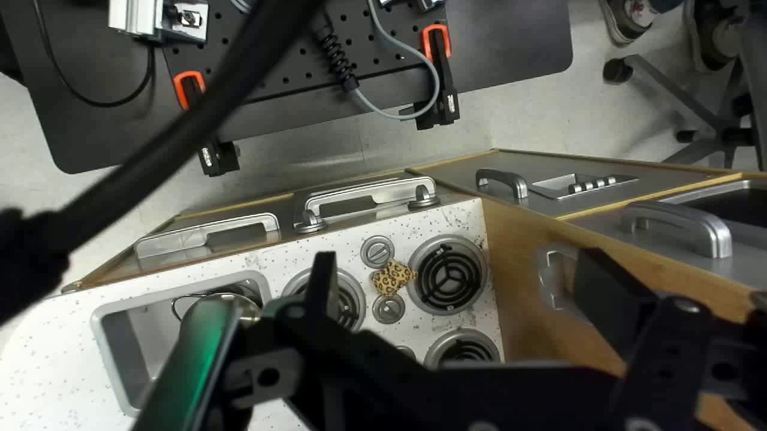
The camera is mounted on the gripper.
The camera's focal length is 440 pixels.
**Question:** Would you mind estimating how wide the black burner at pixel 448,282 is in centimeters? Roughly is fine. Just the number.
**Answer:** 10

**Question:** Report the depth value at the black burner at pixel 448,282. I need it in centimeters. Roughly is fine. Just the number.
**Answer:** 69

